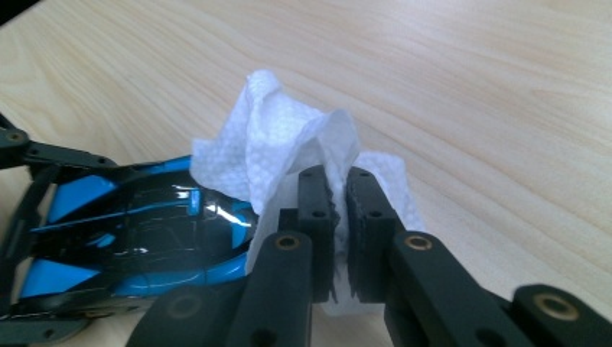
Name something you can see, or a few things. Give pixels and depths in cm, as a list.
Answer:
- wipe [282, 155]: 9.6 cm
- car [136, 232]: 12.3 cm

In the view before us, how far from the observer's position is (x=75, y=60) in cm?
25.0

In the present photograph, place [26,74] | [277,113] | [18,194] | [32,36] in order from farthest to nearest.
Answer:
[32,36]
[26,74]
[18,194]
[277,113]

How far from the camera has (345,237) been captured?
0.281 ft

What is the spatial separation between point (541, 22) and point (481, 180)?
0.113 meters

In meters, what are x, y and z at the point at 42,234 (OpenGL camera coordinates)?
(-0.115, -0.027, -0.136)

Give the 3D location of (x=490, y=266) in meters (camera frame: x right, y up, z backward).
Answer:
(0.073, -0.037, -0.124)

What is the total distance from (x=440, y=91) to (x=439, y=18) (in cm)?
6.1

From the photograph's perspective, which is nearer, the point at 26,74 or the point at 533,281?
the point at 533,281

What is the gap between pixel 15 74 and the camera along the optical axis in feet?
0.845

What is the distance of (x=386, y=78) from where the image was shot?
18.0cm

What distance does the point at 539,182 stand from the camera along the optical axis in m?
0.136

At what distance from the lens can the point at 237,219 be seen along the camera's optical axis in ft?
0.413

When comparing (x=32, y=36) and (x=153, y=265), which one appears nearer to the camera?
(x=153, y=265)

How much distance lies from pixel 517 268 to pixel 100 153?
228mm

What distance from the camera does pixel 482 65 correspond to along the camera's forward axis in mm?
172

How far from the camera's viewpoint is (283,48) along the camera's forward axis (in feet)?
0.686

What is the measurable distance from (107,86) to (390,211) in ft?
0.769
